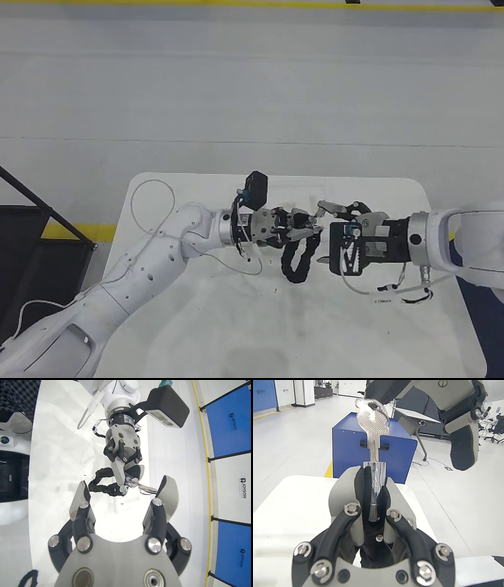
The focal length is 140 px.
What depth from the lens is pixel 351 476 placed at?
0.11 meters

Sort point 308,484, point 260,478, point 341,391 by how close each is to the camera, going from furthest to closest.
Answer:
point 341,391, point 260,478, point 308,484

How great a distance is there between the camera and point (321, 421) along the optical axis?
3.84m

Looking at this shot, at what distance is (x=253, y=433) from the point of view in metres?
2.46

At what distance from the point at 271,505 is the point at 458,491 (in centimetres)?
214.7

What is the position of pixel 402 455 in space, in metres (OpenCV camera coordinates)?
(0.120, -0.144, 0.692)

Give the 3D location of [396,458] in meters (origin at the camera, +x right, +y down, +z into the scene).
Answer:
(0.093, -0.129, 0.698)

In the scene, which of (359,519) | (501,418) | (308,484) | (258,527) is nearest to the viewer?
(359,519)

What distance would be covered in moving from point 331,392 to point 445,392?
786.4cm

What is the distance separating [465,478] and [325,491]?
2.49 meters

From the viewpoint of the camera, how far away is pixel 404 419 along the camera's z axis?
2875 millimetres

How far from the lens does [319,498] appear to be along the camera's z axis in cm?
52.8

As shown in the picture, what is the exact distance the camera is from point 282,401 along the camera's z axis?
14.470 ft

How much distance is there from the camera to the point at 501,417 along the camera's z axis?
490.8 cm

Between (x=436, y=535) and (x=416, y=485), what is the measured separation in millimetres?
803

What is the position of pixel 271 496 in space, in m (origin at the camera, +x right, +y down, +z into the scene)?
(-0.397, 0.051, 0.485)

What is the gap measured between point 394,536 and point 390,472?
0.67 meters

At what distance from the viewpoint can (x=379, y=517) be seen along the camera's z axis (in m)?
0.11

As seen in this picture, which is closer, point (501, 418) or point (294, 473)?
point (294, 473)

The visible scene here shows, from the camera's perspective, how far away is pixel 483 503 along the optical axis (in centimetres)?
183.1

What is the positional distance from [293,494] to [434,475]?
215.2 cm

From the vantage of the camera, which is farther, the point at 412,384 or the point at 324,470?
the point at 324,470

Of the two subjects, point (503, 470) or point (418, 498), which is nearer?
point (418, 498)
